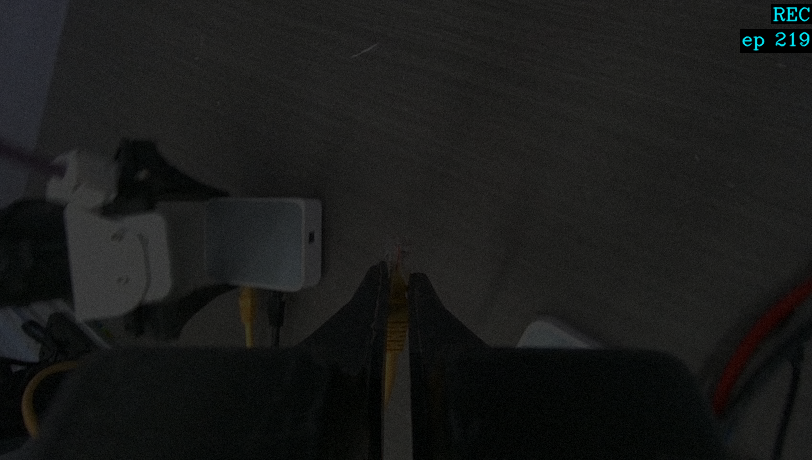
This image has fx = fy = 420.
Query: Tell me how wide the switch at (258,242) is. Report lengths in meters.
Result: 0.072
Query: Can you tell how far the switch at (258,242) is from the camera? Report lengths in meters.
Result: 0.327
